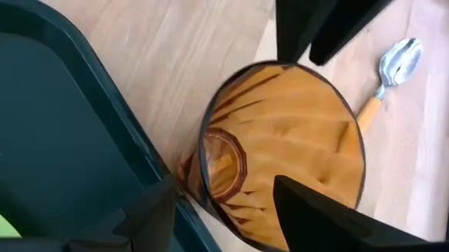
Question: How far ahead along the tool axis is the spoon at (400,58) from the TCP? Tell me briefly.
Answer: 20.3 centimeters from the fingertips.

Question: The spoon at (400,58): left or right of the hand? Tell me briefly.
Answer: The answer is right.

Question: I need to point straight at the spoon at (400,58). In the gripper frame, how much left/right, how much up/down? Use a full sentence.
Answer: It's 21.7 centimeters right and 4.5 centimeters up in the gripper's frame.

